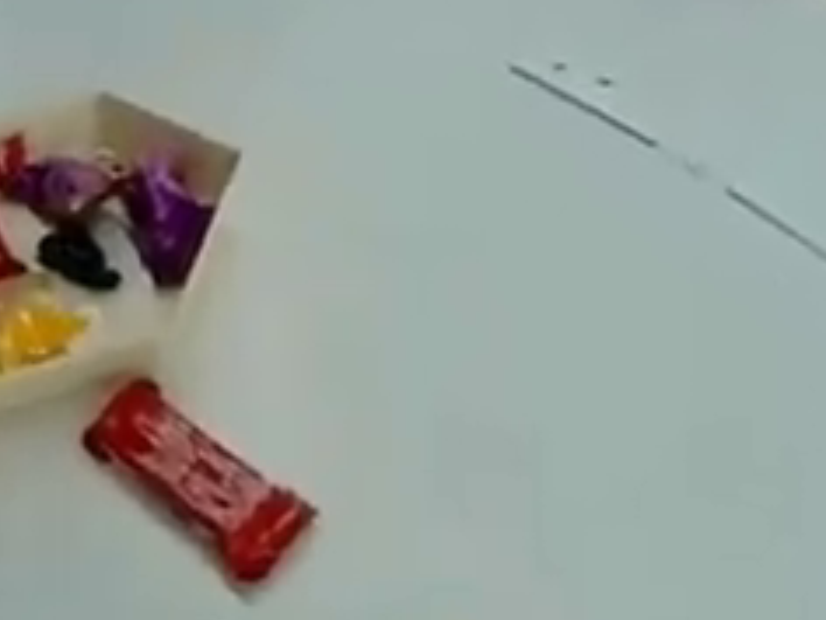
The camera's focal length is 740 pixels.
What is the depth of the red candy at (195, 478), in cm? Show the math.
Actual size ≈ 2.9 cm
Edge pixels: (171, 510), (223, 444)
Apparent size = √((223 − 171)² + (510 − 444)²) = 84 px
Distance = focal length × actual size ÷ apparent size = 740 × 2.9 ÷ 84 = 25.5 cm
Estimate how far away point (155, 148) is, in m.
0.36
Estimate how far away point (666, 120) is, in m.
0.44
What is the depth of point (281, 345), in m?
0.29
